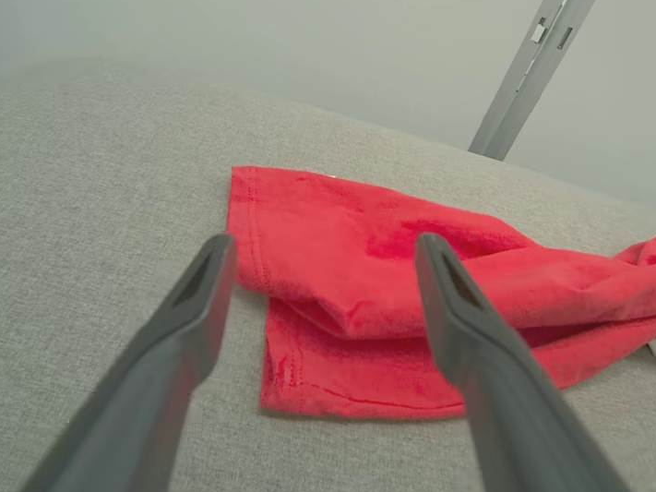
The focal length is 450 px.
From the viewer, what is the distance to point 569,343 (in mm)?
252

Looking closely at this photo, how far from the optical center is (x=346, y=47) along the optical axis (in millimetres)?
740

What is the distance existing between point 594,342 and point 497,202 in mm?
184

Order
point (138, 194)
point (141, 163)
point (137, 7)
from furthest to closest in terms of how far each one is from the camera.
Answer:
1. point (137, 7)
2. point (141, 163)
3. point (138, 194)

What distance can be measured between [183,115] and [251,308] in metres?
0.223

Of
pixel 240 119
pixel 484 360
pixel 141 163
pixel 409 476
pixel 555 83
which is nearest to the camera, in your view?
pixel 484 360

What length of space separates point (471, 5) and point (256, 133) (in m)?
0.506

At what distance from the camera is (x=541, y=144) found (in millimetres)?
835

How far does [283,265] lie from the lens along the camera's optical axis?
0.774 feet

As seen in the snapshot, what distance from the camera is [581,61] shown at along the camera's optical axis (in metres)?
0.745

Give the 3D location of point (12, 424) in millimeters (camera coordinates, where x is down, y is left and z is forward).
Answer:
(71, 126, 173)

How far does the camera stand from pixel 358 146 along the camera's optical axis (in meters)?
0.431

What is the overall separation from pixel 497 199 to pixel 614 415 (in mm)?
212

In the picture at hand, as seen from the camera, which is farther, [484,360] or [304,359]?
[304,359]

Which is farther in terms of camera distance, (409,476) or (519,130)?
(519,130)

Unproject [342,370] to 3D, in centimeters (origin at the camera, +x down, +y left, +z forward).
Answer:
(6.1, -0.7, 22.5)

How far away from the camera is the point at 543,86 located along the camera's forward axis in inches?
30.38

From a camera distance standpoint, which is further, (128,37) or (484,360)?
(128,37)

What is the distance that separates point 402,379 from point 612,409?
5.02 inches

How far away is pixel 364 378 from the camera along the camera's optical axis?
22.5cm

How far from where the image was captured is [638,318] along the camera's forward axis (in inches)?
10.35

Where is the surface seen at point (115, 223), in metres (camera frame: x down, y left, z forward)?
(-0.013, 0.125, 0.258)

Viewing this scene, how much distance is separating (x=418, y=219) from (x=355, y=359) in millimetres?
118
